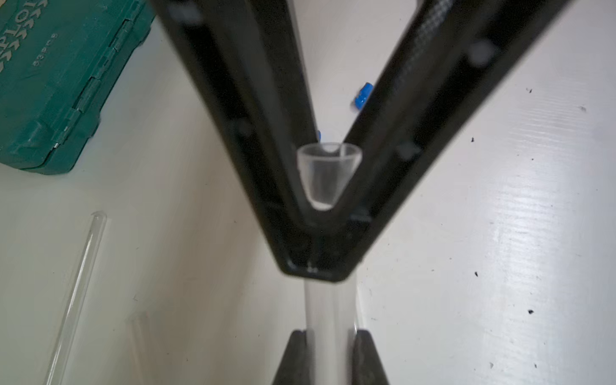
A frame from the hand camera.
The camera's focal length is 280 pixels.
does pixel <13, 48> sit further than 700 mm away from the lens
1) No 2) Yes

1)

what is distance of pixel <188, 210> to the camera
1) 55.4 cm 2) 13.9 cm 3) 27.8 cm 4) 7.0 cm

3)

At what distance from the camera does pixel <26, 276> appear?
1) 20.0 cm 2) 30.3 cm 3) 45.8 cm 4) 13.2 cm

2)

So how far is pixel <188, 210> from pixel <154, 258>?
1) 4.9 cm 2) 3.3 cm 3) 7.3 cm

1)

